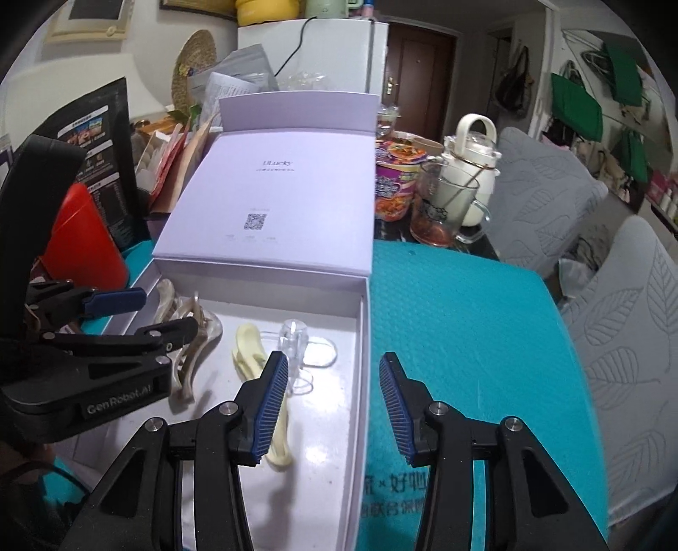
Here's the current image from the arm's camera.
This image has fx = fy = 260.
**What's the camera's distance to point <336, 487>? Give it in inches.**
Its depth is about 5.7 inches.

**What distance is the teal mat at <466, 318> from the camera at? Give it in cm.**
25.3 centimetres or so.

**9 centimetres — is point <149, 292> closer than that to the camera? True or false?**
false

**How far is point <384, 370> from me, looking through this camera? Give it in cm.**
The camera is 10.8 centimetres from point <384, 370>.

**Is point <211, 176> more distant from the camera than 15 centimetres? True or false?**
true

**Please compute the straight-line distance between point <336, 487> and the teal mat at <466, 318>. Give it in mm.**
My estimate is 207 millimetres.

